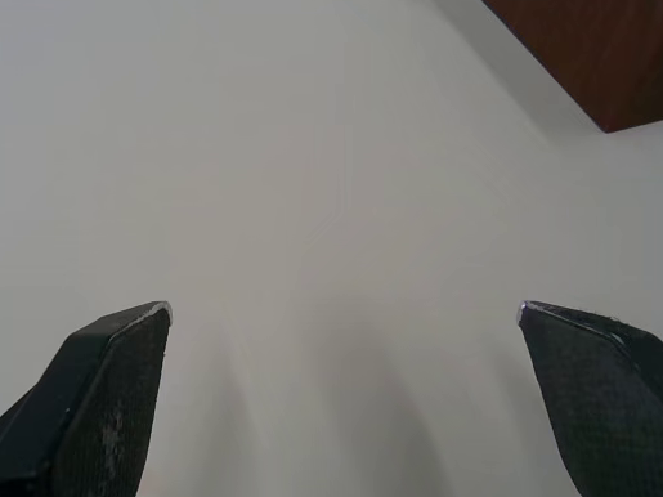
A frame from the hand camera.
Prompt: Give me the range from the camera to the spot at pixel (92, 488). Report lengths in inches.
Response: It's about 2.4 in away.

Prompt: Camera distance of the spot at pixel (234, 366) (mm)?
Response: Roughly 142 mm from the viewpoint.

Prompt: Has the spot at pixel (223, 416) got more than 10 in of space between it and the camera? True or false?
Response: false

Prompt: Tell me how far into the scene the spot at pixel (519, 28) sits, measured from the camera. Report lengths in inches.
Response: Approximately 9.1 in.

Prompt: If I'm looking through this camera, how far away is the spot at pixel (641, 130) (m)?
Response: I'd estimate 0.203 m.

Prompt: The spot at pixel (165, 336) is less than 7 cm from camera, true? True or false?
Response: false

